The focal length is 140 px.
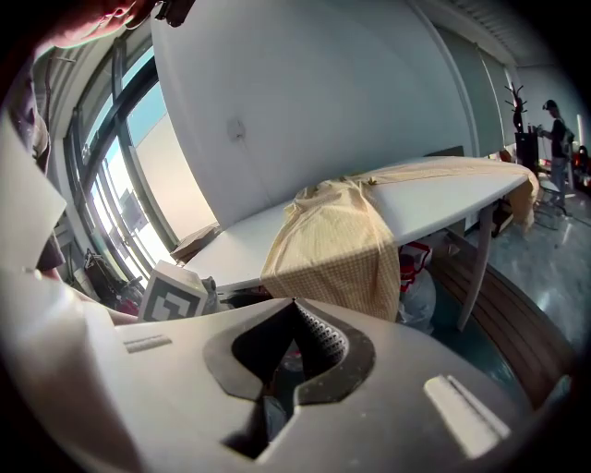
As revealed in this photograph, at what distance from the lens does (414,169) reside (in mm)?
347

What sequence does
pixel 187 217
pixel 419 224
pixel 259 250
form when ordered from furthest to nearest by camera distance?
1. pixel 187 217
2. pixel 259 250
3. pixel 419 224

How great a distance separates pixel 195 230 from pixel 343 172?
4.582 feet

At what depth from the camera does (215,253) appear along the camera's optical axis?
425 mm

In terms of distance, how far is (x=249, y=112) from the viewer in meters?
0.610

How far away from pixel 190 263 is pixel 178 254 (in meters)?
0.356

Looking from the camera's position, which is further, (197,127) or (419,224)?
(197,127)

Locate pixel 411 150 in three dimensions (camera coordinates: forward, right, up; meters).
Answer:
(0.690, 0.775, 0.546)

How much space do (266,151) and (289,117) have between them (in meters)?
0.229

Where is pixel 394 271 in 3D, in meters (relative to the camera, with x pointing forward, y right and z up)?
(0.168, 0.139, -0.055)

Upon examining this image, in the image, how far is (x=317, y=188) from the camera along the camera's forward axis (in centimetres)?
61.3

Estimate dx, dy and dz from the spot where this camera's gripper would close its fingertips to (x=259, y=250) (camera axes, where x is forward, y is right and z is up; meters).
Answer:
(0.201, -0.074, 0.010)

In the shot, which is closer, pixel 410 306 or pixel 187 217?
pixel 410 306

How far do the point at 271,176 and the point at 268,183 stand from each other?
0.043m

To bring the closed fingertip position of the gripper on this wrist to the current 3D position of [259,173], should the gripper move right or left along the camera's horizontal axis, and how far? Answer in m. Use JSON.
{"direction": "left", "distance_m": 0.193}

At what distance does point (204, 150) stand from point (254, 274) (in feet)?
2.793

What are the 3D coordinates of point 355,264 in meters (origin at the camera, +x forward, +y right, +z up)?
(0.177, 0.081, -0.044)

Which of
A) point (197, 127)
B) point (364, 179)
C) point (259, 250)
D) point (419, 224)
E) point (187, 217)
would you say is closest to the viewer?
point (419, 224)

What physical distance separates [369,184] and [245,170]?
0.656 meters

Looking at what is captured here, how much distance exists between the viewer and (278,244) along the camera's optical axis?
0.940ft

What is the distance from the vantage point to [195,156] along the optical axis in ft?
2.223

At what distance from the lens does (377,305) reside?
213 mm

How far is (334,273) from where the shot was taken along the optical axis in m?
0.187

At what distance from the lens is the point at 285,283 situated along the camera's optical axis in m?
0.205

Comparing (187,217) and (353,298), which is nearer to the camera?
(353,298)

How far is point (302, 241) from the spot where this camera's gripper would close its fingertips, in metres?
0.152

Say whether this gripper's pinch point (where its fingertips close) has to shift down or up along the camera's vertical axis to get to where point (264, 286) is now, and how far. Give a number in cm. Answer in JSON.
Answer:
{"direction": "down", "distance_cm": 3.8}
